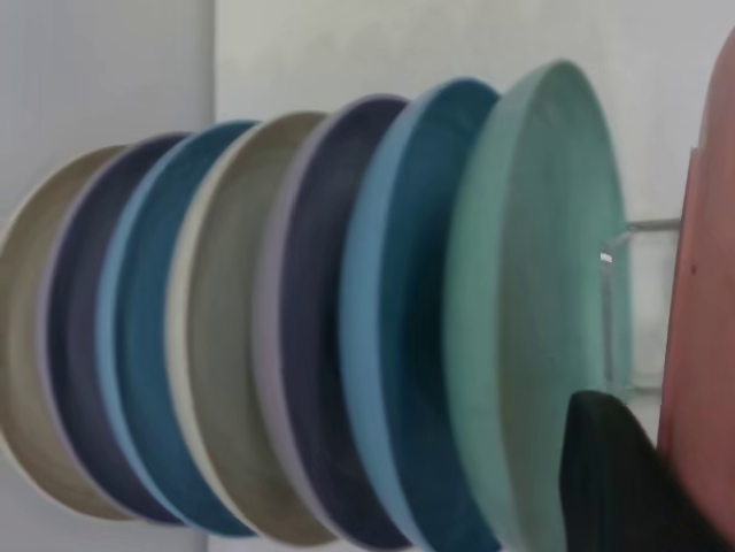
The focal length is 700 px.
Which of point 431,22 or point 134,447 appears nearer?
point 134,447

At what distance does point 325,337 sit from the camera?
26.9 centimetres

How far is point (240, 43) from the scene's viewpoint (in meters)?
0.505

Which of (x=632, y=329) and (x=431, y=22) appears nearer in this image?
(x=632, y=329)

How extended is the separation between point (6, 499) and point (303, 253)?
35.6 cm

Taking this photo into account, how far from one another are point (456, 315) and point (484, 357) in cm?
1.6

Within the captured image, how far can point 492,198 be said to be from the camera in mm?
215

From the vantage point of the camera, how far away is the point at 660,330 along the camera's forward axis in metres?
0.376

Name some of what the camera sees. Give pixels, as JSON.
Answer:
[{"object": "teal plate", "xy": [539, 286]}, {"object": "pink plate", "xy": [706, 321]}, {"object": "rack wire", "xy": [609, 305]}]

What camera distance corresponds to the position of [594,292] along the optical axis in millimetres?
354

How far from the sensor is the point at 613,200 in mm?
359

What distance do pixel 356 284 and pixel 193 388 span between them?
0.269 ft

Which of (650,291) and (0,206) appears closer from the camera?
(650,291)

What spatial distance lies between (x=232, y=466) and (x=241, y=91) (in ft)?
1.021

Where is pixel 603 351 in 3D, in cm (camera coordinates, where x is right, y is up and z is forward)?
(11.5, -3.4, 35.6)

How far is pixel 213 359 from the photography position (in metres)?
0.276

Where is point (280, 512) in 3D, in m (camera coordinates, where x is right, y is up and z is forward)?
(-0.039, -0.094, 0.292)

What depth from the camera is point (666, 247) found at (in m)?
0.374
